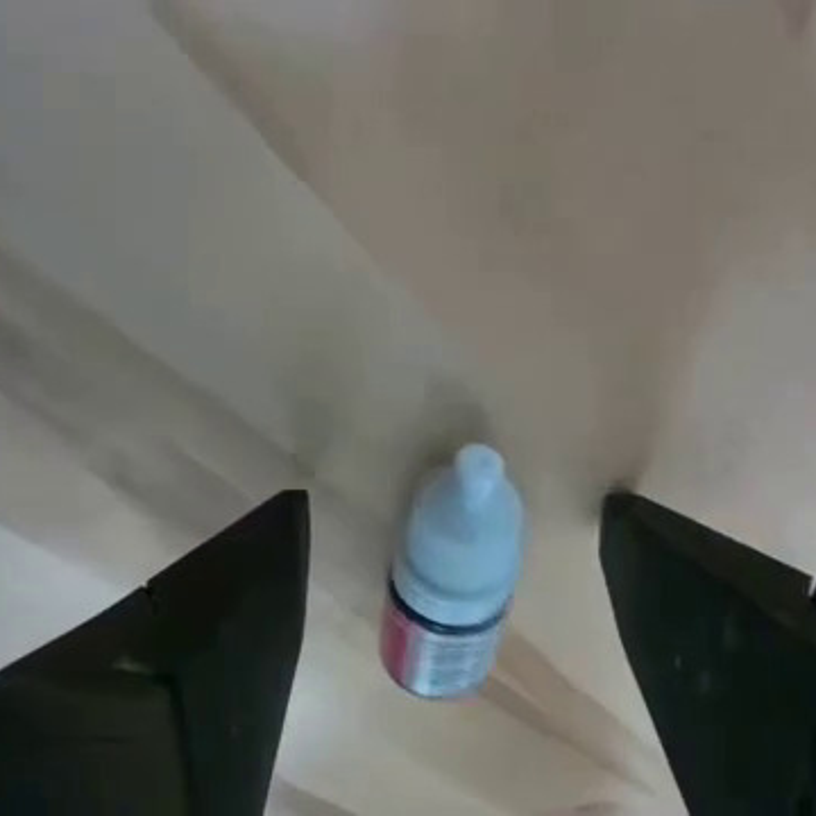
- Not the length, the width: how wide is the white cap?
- ~1.7 centimeters.
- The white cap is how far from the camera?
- ~10.4 centimeters.
